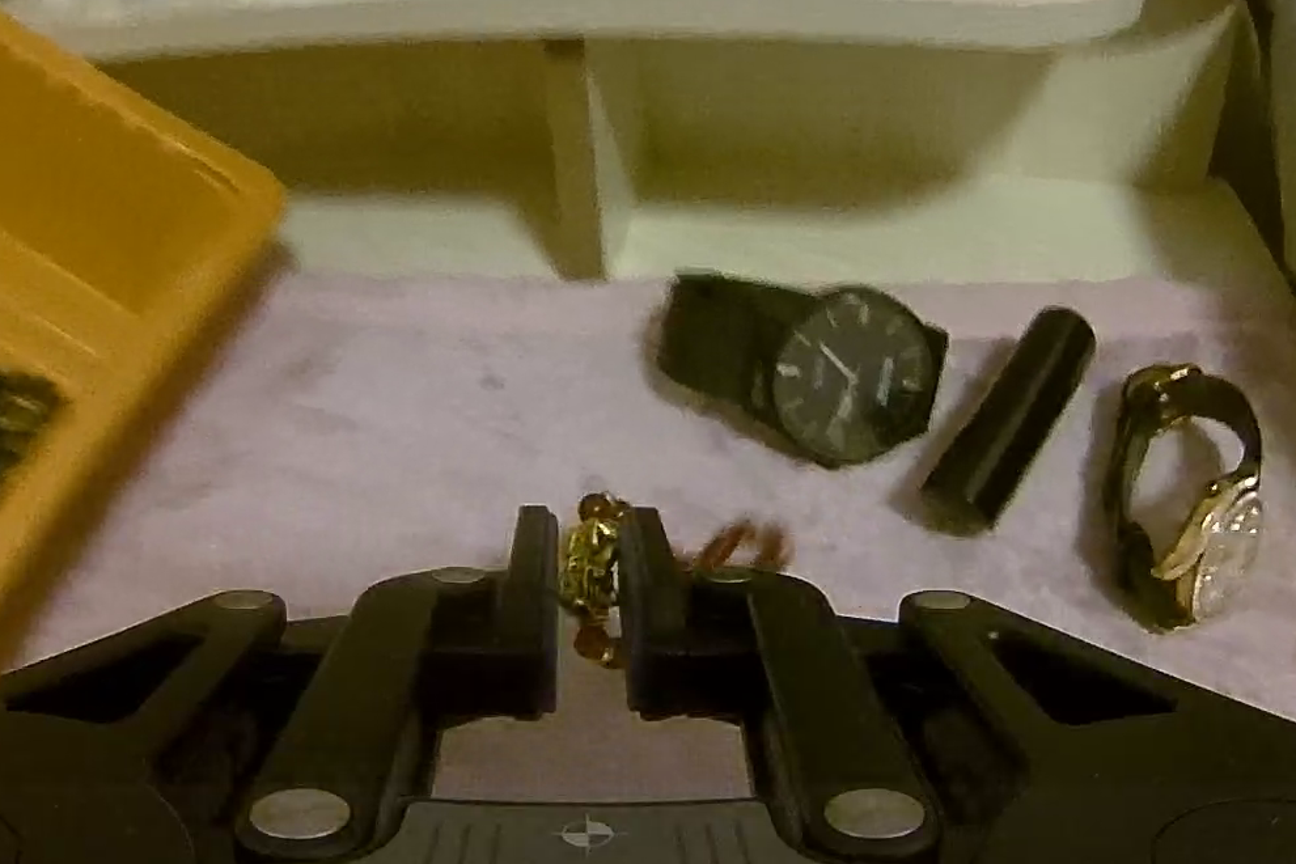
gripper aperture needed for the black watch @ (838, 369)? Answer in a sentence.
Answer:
A grasp on the black watch @ (838, 369) requires a jaw opening of about 3.4 cm.
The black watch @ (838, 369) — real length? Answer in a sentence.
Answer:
At full length, the black watch @ (838, 369) measures close to 6.9 cm.
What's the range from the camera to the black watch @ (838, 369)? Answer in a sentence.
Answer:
Judging by eye, the black watch @ (838, 369) is 22.1 cm from the camera.
